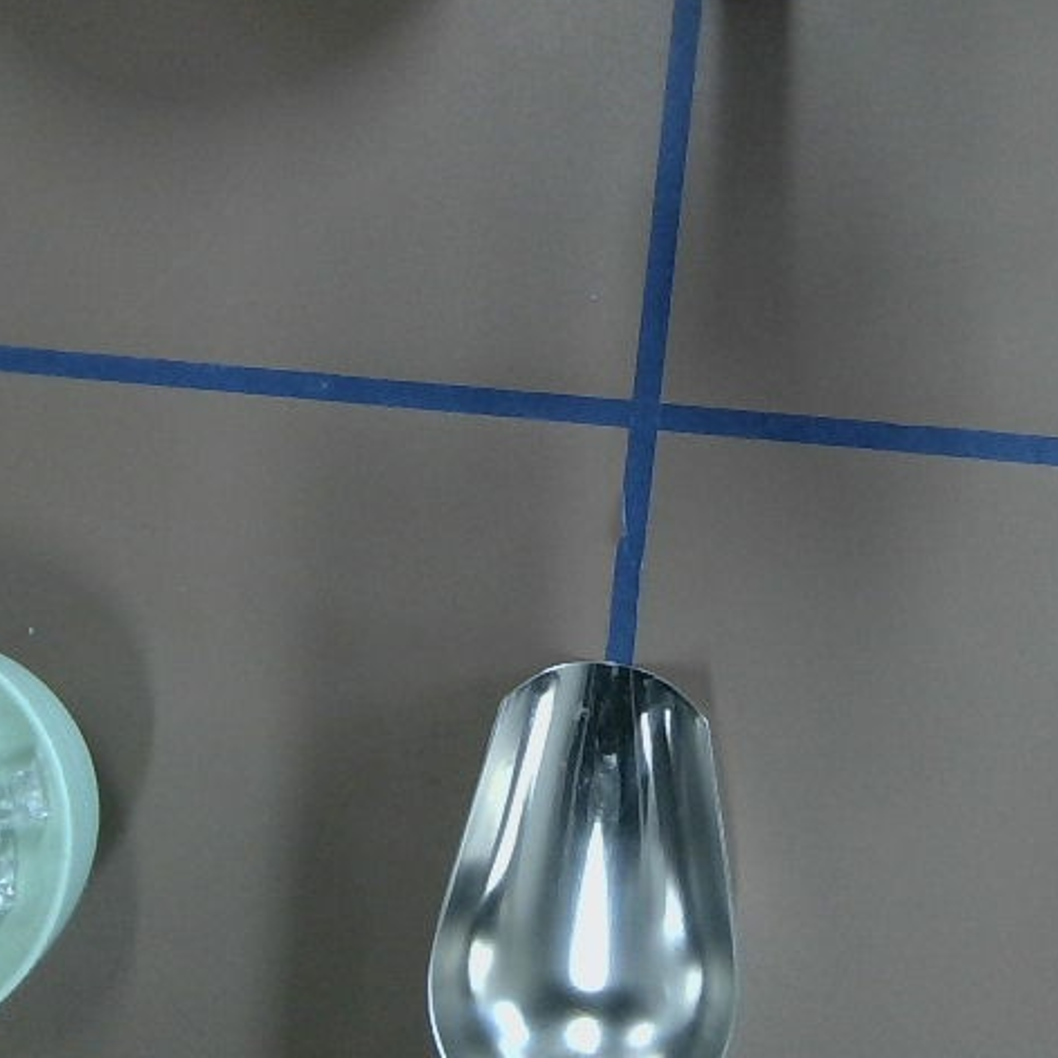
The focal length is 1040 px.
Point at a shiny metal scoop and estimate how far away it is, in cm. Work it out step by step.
Position in the image: (583, 929)
Endpoints: (458, 860), (725, 860)
Apparent size = 725 − 458 = 267 px
Actual size ≈ 9.1 cm
Depth = focal length × actual size ÷ apparent size = 1040 × 9.1 ÷ 267 = 35.4 cm
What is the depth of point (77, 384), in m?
0.393
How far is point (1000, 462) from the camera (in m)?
0.363
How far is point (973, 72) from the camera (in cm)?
36.9
